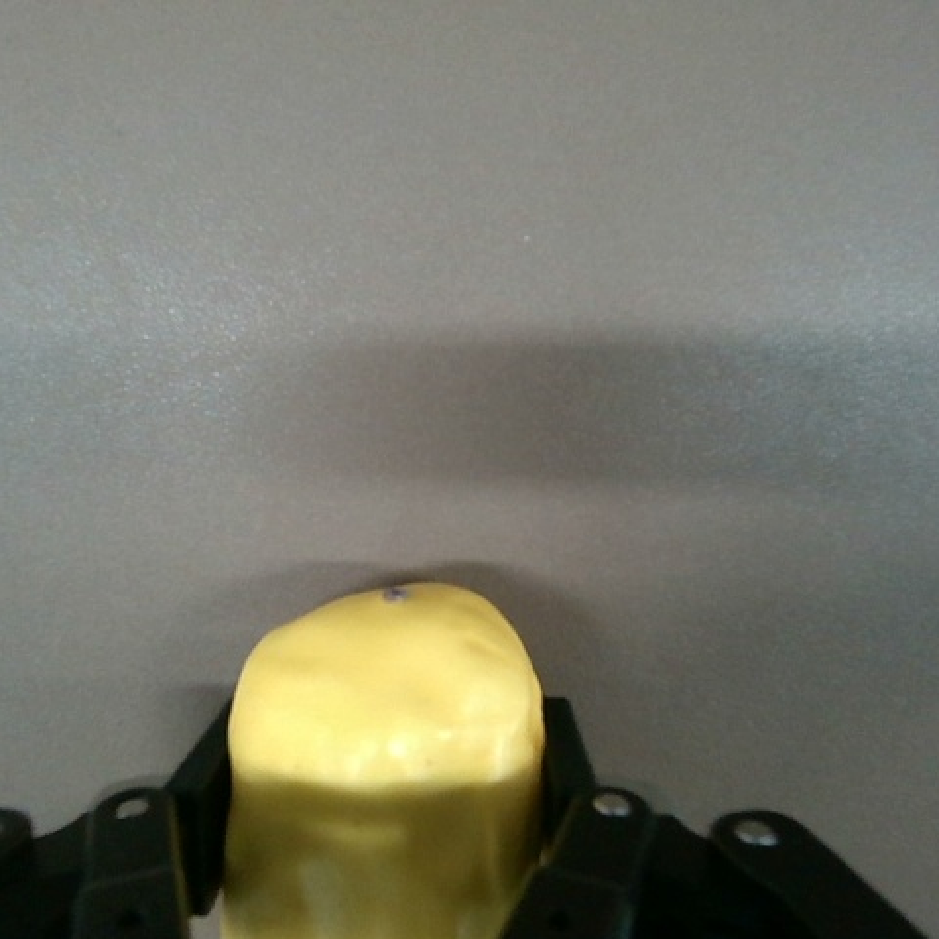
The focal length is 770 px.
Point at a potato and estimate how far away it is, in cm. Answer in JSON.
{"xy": [380, 731], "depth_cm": 12.4}
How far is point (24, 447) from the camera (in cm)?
15.7
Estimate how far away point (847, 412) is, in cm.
15.1
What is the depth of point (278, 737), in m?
0.126
